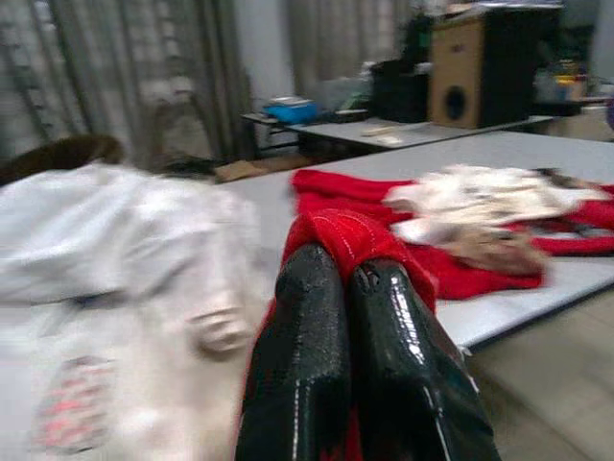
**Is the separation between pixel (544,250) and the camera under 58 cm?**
yes

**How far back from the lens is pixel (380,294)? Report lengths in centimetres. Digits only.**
6.8

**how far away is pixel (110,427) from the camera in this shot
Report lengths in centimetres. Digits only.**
22.4

